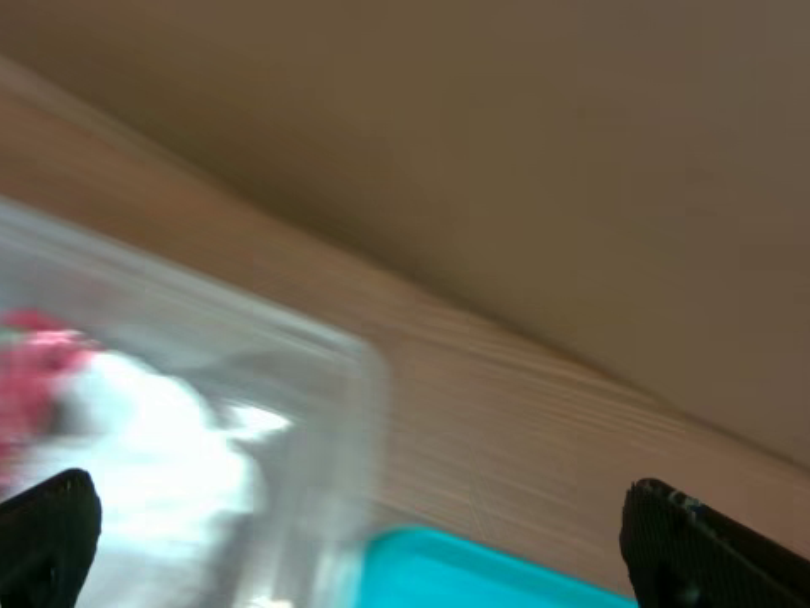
1. Distance from the jaw tips to the teal tray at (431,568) along the approach axis, in centimeters? Roughly is fine. Leave out the unit.
16
2. left/right + up/down from the gripper axis to the teal tray
(in centimeters) Roughly is fine. Leave out the unit. Use signs: + is right and up.
4, -22
